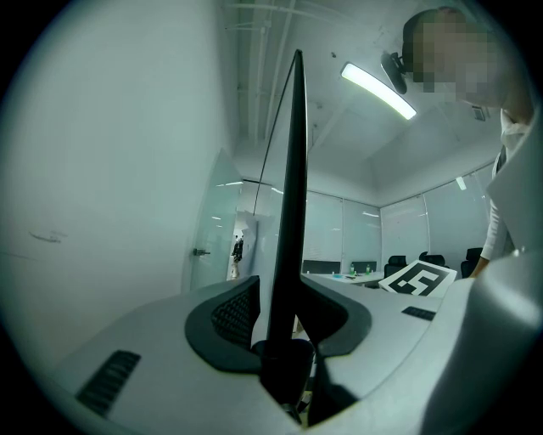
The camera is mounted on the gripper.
Work out whether the point at (x=363, y=258) or the point at (x=292, y=193) is the more distant one. Answer: the point at (x=363, y=258)
Measure how far the point at (x=292, y=193) and the point at (x=349, y=204) are from each other. Round it. Don't use digits. Answer: two hundred seventy-eight centimetres
Next, the distance between the point at (x=333, y=104) and the point at (x=363, y=258). Round it. Don't use digits. Answer: two hundred ninety centimetres
What's the length of the vector from the point at (x=319, y=256) to the point at (x=366, y=180)? Round it. Don't use digits. Answer: two hundred eight centimetres
Which sits closer to the camera, the point at (x=333, y=104) or the point at (x=349, y=204), in this frame? Answer: the point at (x=333, y=104)
Which object has the greater depth, the point at (x=319, y=256) or the point at (x=366, y=180)? Answer: the point at (x=366, y=180)
How far back from the lens is the point at (x=258, y=130)? Round it. Don't use digits. Answer: two hundred twenty-five centimetres
